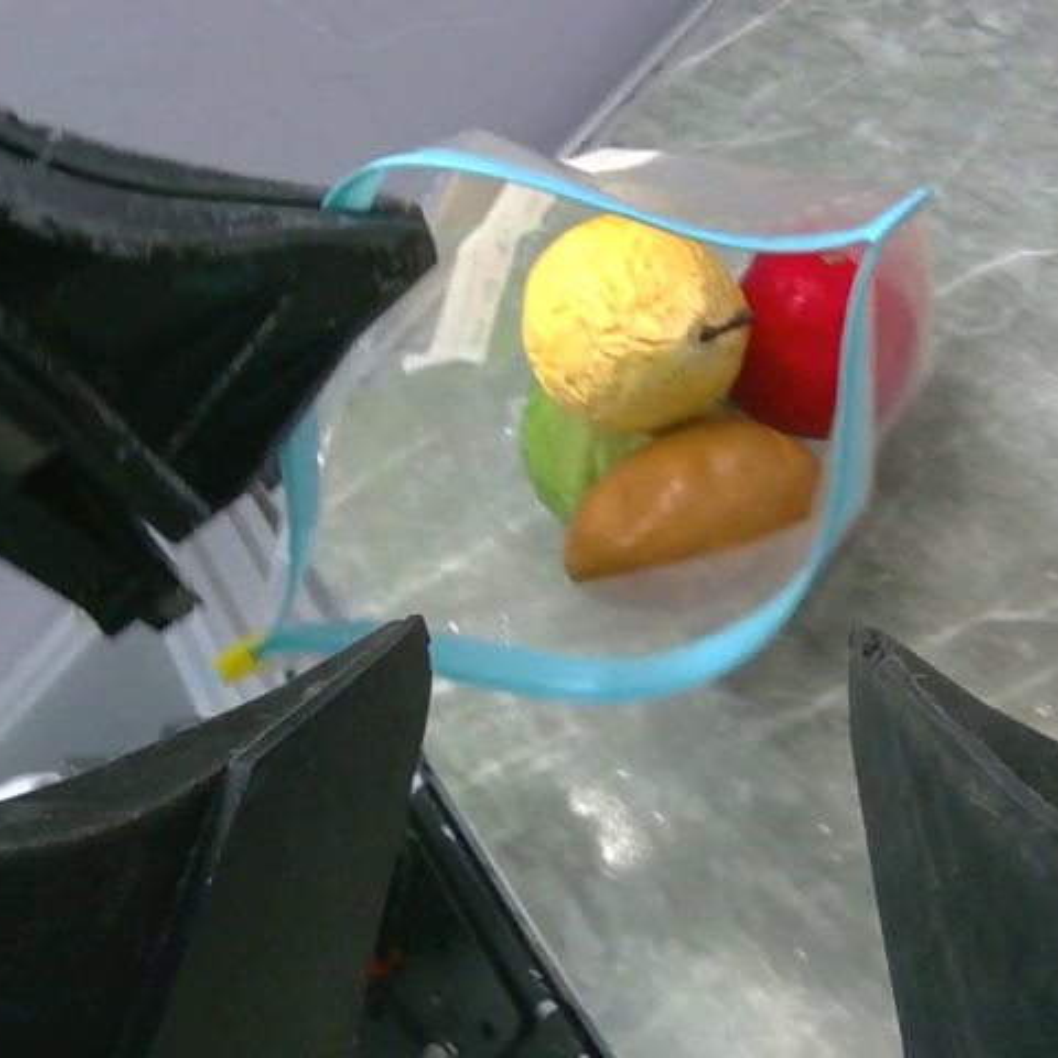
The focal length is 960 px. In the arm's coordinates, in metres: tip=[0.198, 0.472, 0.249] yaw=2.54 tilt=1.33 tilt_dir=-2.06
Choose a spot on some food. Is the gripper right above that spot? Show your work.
Food: at (633, 322)
Where the gripper would land: (945, 827)
Gap right in the image ≈ -0.042 m
Gap up in the image ≈ 0.125 m
Image right, in the arm's axes = (cos(yaw), sin(yaw)) = (cos(2.54), sin(2.54)) = (-0.824, 0.566)
Image up, in the arm's axes = (-sin(yaw), cos(yaw)) = (-0.566, -0.824)
Move = gap right · image right + gap up · image up = -0.042 · (-0.824, 0.566) + 0.125 · (-0.566, -0.824) = (-0.036, -0.127) m
Target = tip + move = (0.198, 0.472) + (-0.036, -0.127) = (0.162, 0.345) m
Distance to move = √((-0.036)² + (-0.127)²) = 0.132 m
Lined up (within 0.02 m)? 0.132 ≥ 0.02, so no
